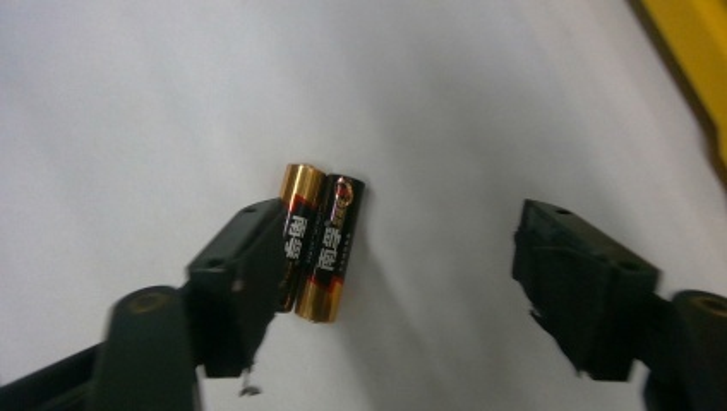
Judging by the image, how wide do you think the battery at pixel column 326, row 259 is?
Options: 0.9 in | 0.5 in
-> 0.5 in
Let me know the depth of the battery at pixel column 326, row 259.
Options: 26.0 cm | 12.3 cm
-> 12.3 cm
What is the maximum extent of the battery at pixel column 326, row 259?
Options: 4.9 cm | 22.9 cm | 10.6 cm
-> 4.9 cm
